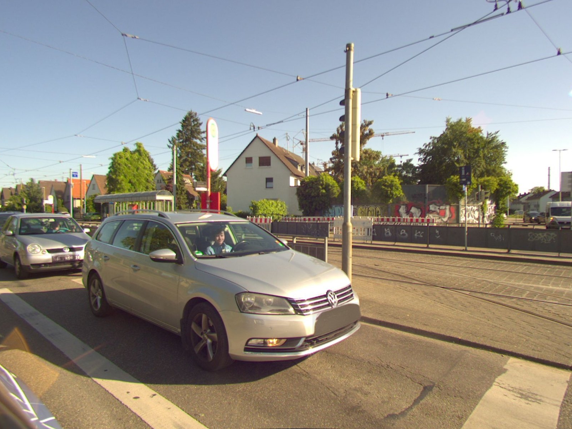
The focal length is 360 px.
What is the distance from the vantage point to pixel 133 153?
62.0 meters

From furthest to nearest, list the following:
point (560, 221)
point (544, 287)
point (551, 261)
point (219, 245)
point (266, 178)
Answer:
1. point (266, 178)
2. point (560, 221)
3. point (551, 261)
4. point (544, 287)
5. point (219, 245)

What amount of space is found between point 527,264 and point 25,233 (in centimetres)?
1387

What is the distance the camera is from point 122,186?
188ft

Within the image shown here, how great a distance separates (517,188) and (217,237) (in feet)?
118

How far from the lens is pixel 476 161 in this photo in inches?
1836

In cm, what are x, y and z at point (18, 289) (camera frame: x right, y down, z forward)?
(-552, 150, 762)

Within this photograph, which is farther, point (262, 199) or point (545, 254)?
point (262, 199)

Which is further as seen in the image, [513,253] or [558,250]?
[513,253]

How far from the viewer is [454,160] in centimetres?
5079

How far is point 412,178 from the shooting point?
5159 centimetres

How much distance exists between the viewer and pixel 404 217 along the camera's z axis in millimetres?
27775

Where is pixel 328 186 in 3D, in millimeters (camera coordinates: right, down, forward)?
(3525, -2277, 29407)

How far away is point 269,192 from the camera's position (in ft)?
156

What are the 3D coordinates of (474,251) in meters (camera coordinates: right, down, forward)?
(6.89, 1.30, 12.76)

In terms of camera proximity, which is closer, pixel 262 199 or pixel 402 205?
pixel 402 205

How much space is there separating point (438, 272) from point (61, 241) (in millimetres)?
9383

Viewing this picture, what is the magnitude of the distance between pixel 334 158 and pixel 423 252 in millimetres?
21078

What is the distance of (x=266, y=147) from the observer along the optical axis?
4844 centimetres

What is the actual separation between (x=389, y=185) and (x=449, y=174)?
26.1m

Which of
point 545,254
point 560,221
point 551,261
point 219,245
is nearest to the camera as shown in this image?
point 219,245

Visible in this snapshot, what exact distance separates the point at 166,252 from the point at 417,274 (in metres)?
6.60

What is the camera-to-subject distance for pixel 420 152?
56.5 m
